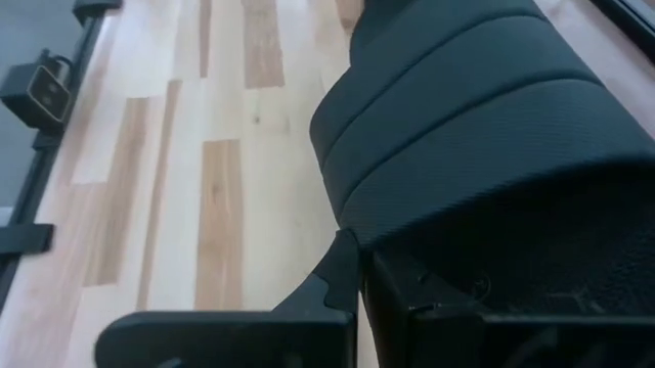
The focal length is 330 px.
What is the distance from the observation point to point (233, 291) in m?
0.27

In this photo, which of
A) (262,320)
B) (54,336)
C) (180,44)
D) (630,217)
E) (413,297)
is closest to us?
(262,320)

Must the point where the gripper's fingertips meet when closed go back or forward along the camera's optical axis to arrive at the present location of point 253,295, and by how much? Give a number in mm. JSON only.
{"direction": "forward", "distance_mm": 157}

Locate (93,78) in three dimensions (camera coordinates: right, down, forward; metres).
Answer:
(-0.283, -0.129, 0.394)

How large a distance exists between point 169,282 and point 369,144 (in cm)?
22.9

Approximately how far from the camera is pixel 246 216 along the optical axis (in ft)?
0.99

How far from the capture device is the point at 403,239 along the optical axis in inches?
3.79

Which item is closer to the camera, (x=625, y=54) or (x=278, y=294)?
(x=278, y=294)

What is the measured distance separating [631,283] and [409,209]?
0.06 meters

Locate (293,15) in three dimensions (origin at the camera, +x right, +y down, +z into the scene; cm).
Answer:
(-5.4, -24.6, 47.9)

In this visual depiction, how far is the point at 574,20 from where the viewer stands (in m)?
0.50

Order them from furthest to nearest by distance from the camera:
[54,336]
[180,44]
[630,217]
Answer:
[180,44], [54,336], [630,217]

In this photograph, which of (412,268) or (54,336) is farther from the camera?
(54,336)

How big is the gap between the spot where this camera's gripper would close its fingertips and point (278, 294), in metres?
0.18

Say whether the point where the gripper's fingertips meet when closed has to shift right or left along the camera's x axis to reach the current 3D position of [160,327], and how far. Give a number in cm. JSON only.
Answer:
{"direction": "left", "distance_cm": 2.9}

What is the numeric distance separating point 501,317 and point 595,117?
80 mm

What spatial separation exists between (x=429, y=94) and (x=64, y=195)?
0.34 metres

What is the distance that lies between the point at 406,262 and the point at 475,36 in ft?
0.27

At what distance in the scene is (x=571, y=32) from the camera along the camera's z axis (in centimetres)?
48.6

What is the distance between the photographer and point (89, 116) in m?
0.36

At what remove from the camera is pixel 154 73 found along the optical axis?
40.2cm

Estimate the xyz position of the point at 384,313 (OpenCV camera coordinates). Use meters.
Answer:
(0.012, 0.029, 0.077)

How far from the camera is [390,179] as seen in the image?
0.343 feet

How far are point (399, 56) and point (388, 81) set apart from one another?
1.1cm

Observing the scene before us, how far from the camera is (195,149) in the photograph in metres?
0.34

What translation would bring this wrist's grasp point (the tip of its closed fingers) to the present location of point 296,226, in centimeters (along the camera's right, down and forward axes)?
(-4.1, 1.8, 19.1)
